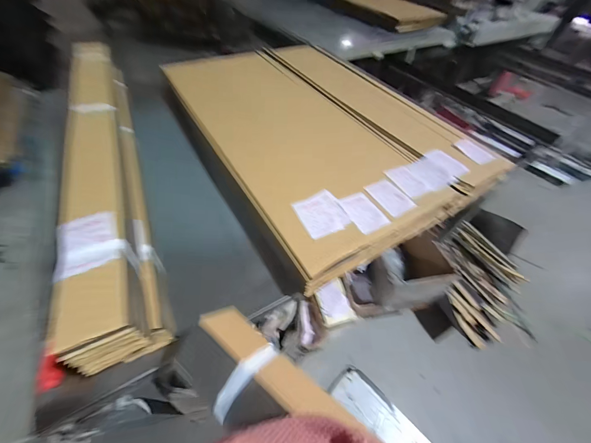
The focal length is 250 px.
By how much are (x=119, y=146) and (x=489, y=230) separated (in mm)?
1864

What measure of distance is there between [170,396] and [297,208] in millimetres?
609

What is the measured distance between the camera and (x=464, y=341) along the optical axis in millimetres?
1290

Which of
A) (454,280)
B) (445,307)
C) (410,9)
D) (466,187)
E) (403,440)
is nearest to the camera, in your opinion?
(403,440)

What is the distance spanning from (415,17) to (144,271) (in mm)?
2167

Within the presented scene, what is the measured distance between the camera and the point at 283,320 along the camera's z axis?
2.719 feet

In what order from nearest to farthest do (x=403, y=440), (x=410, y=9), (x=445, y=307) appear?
(x=403, y=440)
(x=445, y=307)
(x=410, y=9)

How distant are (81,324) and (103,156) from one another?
0.326m

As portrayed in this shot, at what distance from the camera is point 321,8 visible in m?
1.775

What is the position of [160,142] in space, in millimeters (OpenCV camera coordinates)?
(-293, -171, 546)

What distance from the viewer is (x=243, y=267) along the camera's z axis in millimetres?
656

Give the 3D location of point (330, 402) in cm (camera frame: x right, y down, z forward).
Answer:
(4.8, 24.8, 34.5)

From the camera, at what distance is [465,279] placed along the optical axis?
143.7 cm

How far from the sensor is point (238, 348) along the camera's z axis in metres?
0.349

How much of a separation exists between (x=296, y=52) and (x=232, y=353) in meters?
1.312

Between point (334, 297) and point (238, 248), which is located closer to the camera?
point (238, 248)

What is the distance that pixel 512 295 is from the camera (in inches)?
54.74

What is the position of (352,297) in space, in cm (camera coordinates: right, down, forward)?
(26.3, 34.7, 115.3)

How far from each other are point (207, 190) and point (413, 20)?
6.320ft

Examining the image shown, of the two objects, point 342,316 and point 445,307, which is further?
point 445,307

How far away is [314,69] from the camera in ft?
3.801

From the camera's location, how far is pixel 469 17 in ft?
5.833
